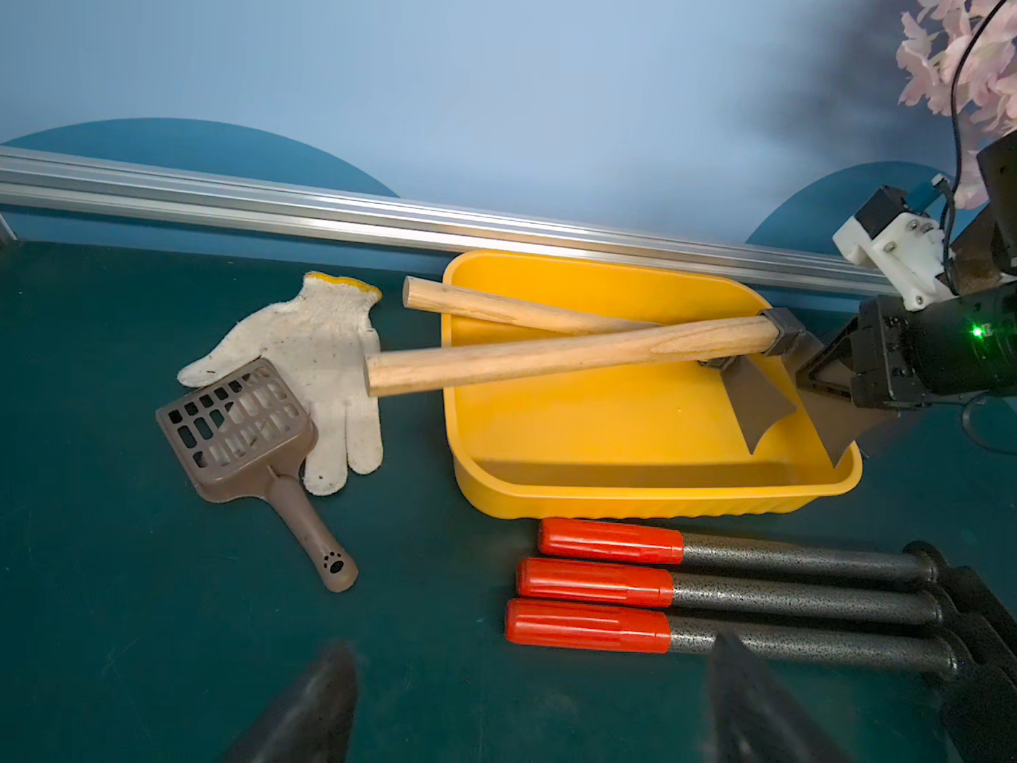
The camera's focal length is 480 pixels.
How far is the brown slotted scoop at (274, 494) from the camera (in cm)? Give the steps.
Real size: about 16.7 cm
Edges: (214, 384), (326, 587)
Size in pixels = sqrt((326 - 214)^2 + (587 - 384)^2) = 232 px
Distance = focal length * real size / size in pixels = 480 * 16.7 / 232 = 34.6 cm
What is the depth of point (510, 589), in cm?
33.8
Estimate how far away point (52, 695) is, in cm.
25.1
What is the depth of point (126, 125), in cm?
38.7
